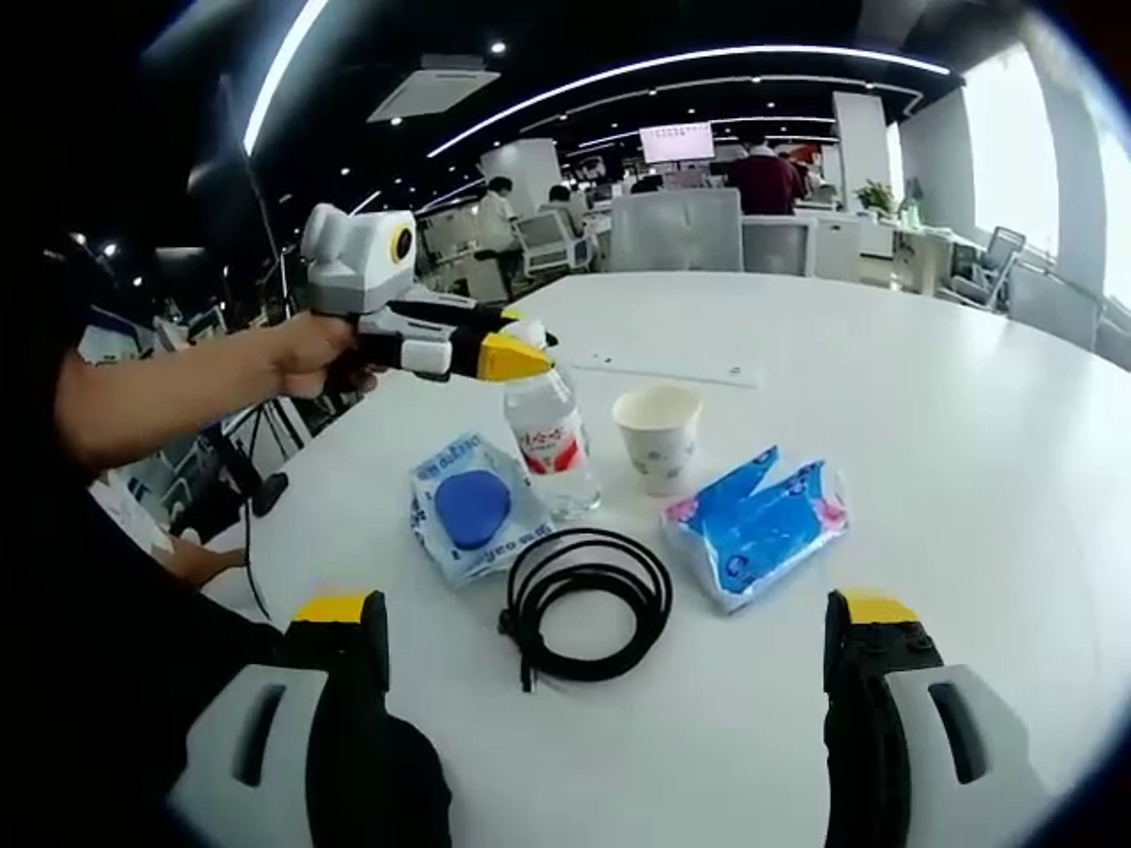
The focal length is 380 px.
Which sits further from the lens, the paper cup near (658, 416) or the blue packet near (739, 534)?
paper cup
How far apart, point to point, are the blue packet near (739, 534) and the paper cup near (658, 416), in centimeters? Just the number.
12.4
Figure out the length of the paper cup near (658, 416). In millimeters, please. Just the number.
101
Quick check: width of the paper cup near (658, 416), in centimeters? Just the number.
6.0
